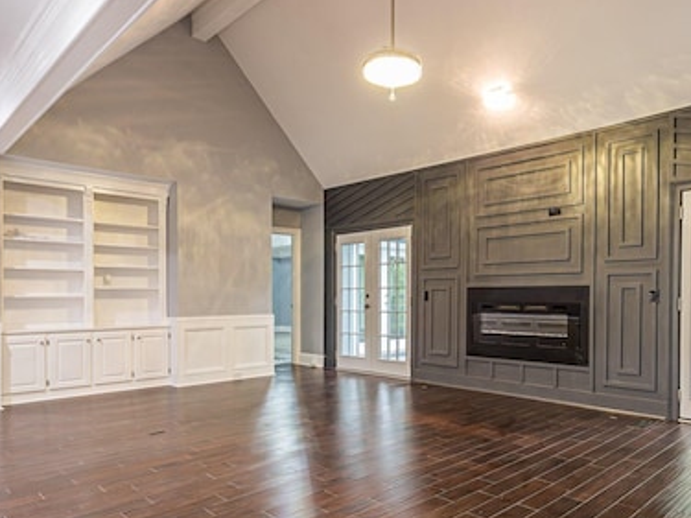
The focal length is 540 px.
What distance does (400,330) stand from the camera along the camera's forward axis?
7385mm

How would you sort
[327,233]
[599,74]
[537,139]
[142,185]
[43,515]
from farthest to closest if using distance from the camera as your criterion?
[327,233]
[142,185]
[537,139]
[599,74]
[43,515]

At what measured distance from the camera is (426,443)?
407 cm

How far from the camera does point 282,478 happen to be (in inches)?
132

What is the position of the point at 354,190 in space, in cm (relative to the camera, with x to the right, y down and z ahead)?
(17, -99, 804)

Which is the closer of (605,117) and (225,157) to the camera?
(605,117)

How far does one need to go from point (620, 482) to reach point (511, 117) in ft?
12.6

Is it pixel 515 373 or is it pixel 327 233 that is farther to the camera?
pixel 327 233

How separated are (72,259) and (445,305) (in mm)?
4506

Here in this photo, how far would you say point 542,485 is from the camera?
3.10m

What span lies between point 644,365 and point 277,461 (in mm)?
3548

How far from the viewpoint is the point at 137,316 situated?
7095 mm

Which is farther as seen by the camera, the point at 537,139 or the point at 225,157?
the point at 225,157

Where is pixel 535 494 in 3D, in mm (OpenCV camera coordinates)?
(1096, 1358, 2955)

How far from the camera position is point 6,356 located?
5879 mm

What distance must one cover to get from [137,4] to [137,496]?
8.53 ft

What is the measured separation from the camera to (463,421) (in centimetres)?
477

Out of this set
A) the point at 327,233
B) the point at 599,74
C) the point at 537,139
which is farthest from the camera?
the point at 327,233

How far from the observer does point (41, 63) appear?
3614 millimetres

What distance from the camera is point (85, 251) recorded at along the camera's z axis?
21.4 feet

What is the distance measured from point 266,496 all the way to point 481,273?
4084 mm

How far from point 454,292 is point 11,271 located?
5070 millimetres

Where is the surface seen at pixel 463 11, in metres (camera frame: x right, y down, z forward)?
(1.07, -2.19, 4.83)
